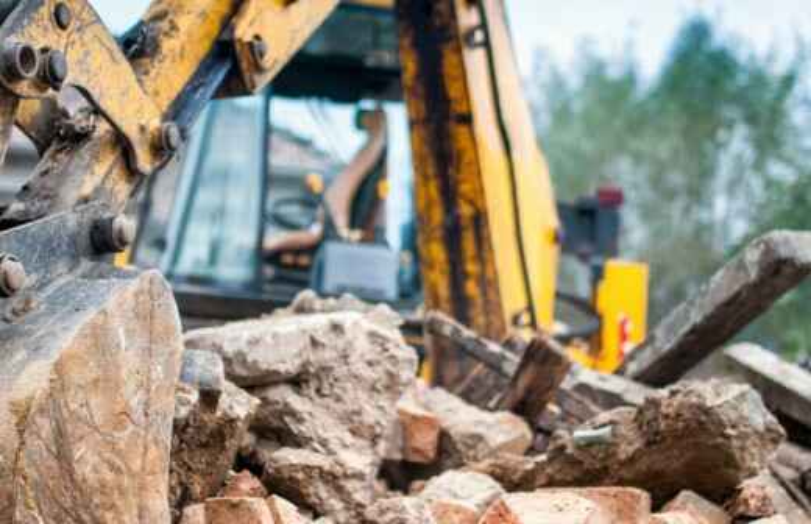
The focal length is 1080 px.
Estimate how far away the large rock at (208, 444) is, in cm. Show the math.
Opposite edges: (230, 381), (175, 509)
Physical span ≈ 24.8 cm
Apparent span = √((230 − 175)² + (509 − 381)²) = 139 px
Depth = focal length × physical span ÷ apparent span = 1080 × 24.8 ÷ 139 = 192.7 cm
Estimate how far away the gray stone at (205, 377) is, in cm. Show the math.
Opposite edges: (210, 350), (210, 405)
Physical span ≈ 9.4 cm
Apparent span = 405 − 350 = 55 px
Depth = focal length × physical span ÷ apparent span = 1080 × 9.4 ÷ 55 = 184.6 cm
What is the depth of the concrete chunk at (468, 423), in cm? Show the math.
Opposite edges: (418, 387), (529, 446)
Physical span ≈ 31.5 cm
Apparent span = √((529 − 418)² + (446 − 387)²) = 126 px
Depth = focal length × physical span ÷ apparent span = 1080 × 31.5 ÷ 126 = 270.0 cm
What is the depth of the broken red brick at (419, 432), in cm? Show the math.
Opposite edges: (412, 402), (413, 463)
Physical span ≈ 15.3 cm
Apparent span = √((413 − 412)² + (463 − 402)²) = 61 px
Depth = focal length × physical span ÷ apparent span = 1080 × 15.3 ÷ 61 = 270.9 cm
